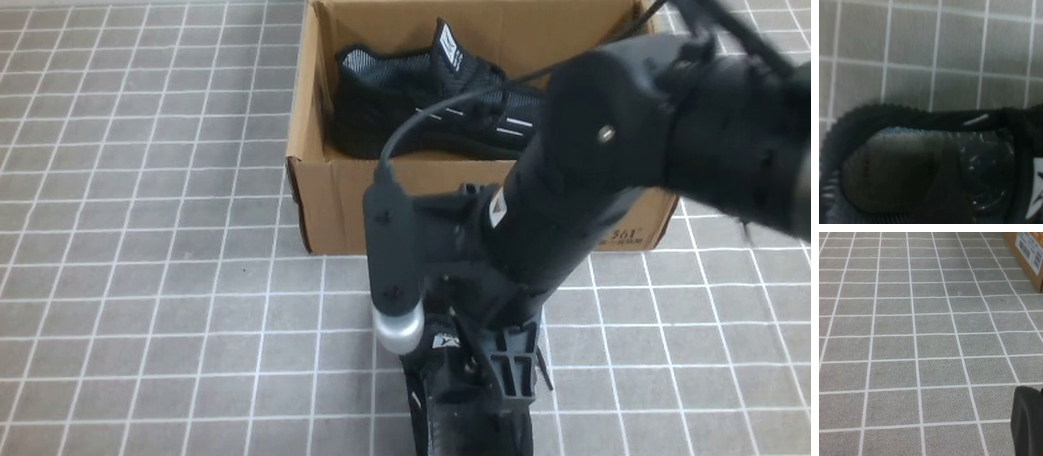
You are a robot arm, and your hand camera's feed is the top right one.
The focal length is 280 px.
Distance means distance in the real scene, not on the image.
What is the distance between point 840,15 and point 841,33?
0.048 feet

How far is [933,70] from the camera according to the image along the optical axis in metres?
0.228

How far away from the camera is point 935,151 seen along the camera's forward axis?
225 millimetres

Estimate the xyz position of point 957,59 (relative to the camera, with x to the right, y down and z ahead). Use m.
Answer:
(0.021, -0.042, 0.230)

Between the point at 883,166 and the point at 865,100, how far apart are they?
0.054 m

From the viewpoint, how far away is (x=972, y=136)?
22.4 centimetres

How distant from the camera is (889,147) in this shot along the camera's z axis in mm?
221

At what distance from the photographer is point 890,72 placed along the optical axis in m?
0.224

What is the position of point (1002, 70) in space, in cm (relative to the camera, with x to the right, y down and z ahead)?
(5.8, -3.4, 23.4)

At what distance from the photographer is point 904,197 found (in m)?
0.220

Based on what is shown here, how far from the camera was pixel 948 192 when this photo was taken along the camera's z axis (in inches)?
2.97

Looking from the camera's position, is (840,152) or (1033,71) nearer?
(840,152)

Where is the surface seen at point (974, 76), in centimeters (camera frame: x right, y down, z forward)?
(3.6, -2.9, 23.2)

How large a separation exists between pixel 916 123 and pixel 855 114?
0.049 metres

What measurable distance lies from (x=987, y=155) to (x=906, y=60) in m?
0.099

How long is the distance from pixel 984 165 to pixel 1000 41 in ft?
0.333

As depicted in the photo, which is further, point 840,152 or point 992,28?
point 992,28

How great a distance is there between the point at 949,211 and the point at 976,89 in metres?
0.176

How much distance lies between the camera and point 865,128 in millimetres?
216

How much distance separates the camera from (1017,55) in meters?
0.236
